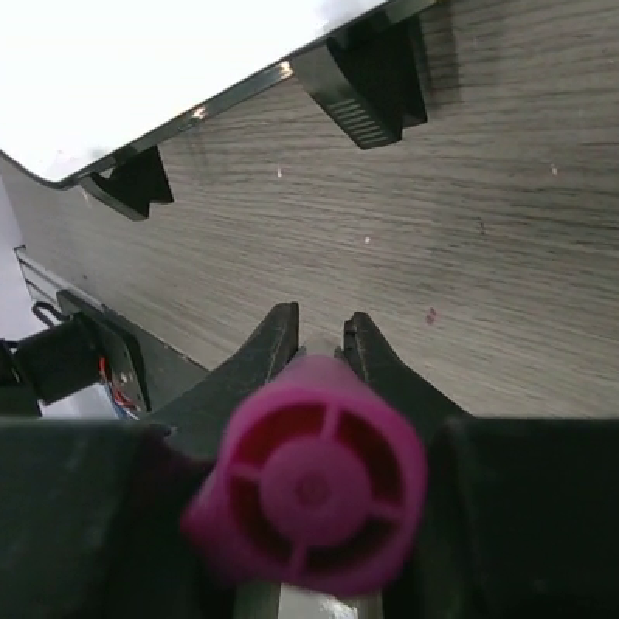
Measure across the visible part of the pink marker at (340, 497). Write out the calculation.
Actual size ≈ 1.7 cm
Edge pixels: (224, 441), (414, 533)
Size in pixels = √((414 − 224)² + (533 − 441)²) = 211 px
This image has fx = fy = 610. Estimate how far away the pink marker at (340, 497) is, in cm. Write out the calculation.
Depth = focal length × actual size / size in pixels = 610 × 1.7 / 211 = 4.9 cm
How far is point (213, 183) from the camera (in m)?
0.280
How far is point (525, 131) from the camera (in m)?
0.143
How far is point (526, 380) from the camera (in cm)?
17.1
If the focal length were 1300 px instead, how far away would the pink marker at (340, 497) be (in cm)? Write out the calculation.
Depth = focal length × actual size / size in pixels = 1300 × 1.7 / 211 = 10.5 cm
